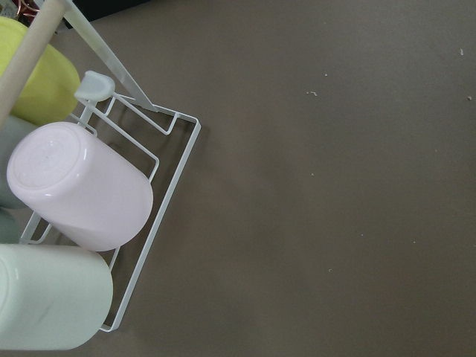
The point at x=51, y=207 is 153 mm above the tabletop.
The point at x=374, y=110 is 0 mm above the tabletop.
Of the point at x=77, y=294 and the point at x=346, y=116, the point at x=346, y=116 is lower.
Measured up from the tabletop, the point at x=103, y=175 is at 142 mm.
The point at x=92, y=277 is 104 mm above the tabletop.
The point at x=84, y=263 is 104 mm above the tabletop.
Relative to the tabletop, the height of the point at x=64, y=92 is 98 mm.
